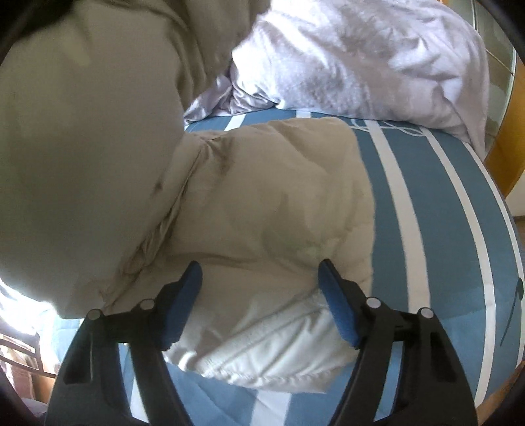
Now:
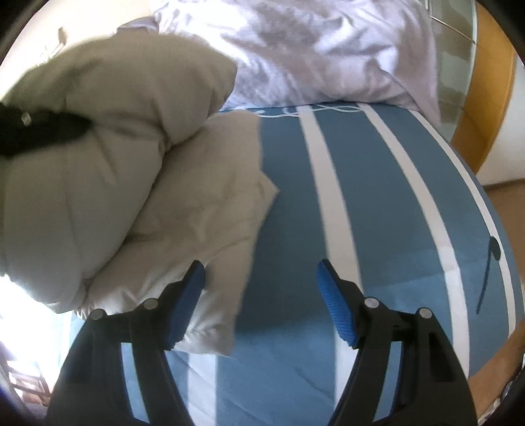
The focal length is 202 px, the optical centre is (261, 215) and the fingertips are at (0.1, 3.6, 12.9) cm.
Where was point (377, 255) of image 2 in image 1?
[443, 289]
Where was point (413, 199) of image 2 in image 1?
[469, 234]
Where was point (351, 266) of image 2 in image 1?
[424, 298]
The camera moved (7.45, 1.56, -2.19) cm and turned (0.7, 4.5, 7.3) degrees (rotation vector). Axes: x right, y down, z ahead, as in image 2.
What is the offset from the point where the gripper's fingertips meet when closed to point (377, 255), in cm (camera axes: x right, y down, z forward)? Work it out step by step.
Match in image 1: (443, 289)
Lens distortion: too large to triangulate
Estimated depth ~ 16.8 cm
Right of the camera ~ 11.2 cm
Down from the camera ~ 3.8 cm
From the fingertips = (right, down, depth) - fingertips = (11.2, 3.8, 16.8) - (0.1, 3.6, 12.9) = (11.1, 0.2, 3.9) cm
Would the fingertips close on that exact spot? no
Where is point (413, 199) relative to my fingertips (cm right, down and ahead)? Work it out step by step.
Match in image 1: (469, 234)
Lens distortion: too large to triangulate
Estimated depth ~ 19.3 cm
Right of the camera ~ 18.4 cm
Down from the camera ~ -2.0 cm
From the fingertips = (right, down, depth) - fingertips = (18.4, -2.0, 19.3) - (0.1, 3.6, 12.9) = (18.3, -5.6, 6.4) cm
Would the fingertips close on that exact spot? no
